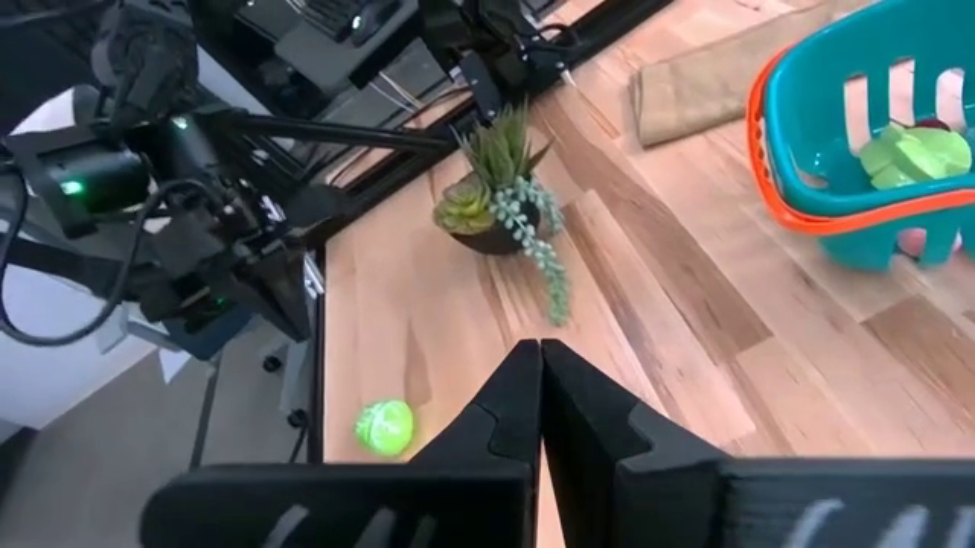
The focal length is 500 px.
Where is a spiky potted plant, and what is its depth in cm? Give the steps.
Location: (492, 210)
Edges: (452, 234), (559, 211)
Size in pixels = √((559 − 452)² + (234 − 211)²) = 109 px
True size ≈ 10.5 cm
Depth = focal length × true size ÷ size in pixels = 500 × 10.5 ÷ 109 = 48.2 cm
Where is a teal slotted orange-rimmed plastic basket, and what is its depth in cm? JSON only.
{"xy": [858, 215], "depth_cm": 25.5}
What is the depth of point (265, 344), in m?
2.368
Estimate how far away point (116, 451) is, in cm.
257.5
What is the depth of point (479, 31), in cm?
60.8
